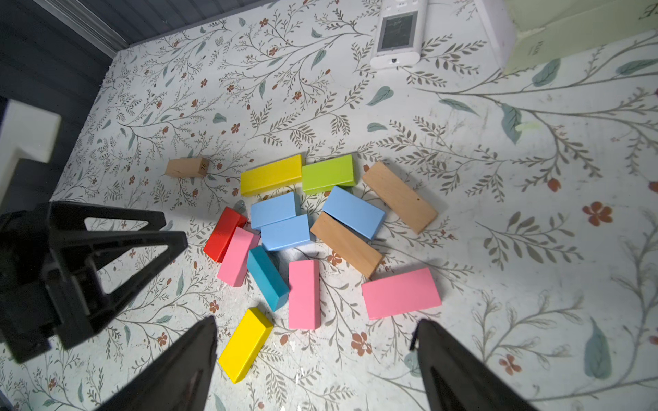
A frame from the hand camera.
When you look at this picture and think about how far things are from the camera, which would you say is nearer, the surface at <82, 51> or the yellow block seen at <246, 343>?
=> The yellow block seen at <246, 343>.
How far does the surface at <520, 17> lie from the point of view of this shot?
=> Estimated at 0.197m.
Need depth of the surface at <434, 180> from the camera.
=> It's 0.226m away.
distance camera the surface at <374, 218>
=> Estimated at 0.224m.
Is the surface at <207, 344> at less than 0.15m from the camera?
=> Yes.
